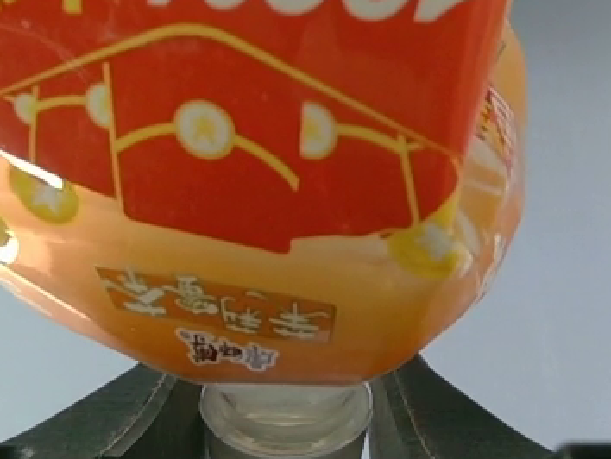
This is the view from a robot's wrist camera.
### I want the one farther from the camera, the spot at pixel 382,145 or the spot at pixel 316,446.
the spot at pixel 316,446

### Quick one: depth of the spot at pixel 221,7?
around 2.2 inches

### What is the distance between the camera and the spot at pixel 413,306?
around 2.7 inches

### Give an estimate of the distance between the spot at pixel 306,290 and the spot at pixel 311,373.
around 0.6 inches

### How far does the camera sit from the spot at pixel 311,373?
around 3.1 inches

### Can you measure the spot at pixel 221,7 to the spot at pixel 413,306?
around 1.3 inches

### Depth to the spot at pixel 133,337, please.
around 2.9 inches

### Is the spot at pixel 306,290 less than 2 inches away from where the picture was taken?
nope

